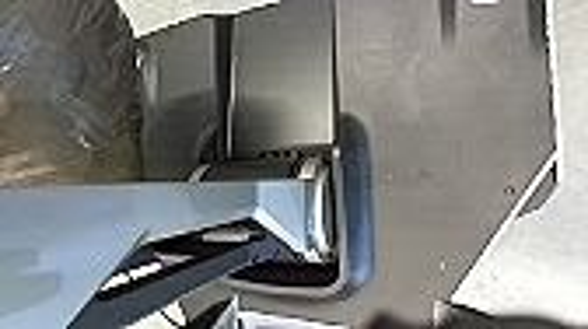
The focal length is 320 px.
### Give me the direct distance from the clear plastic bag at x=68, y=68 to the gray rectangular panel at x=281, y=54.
29.5 cm

